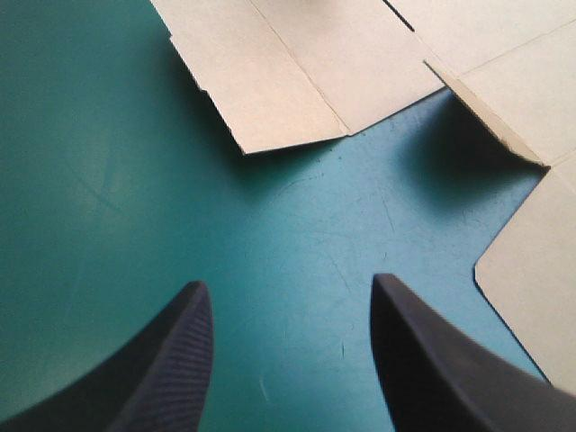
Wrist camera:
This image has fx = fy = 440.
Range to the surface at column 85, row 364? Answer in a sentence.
The depth of the surface at column 85, row 364 is 288 mm.
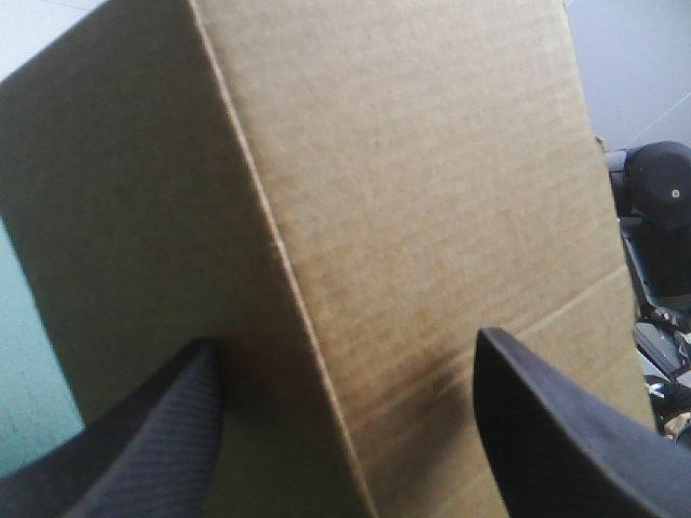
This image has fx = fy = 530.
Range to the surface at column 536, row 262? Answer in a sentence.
The depth of the surface at column 536, row 262 is 146 mm.
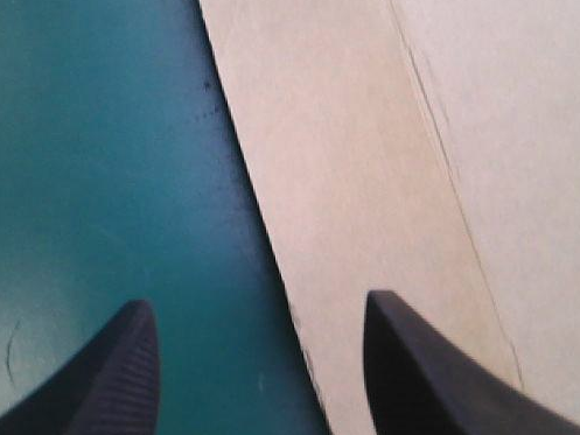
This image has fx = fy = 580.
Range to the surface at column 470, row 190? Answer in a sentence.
The depth of the surface at column 470, row 190 is 280 mm.
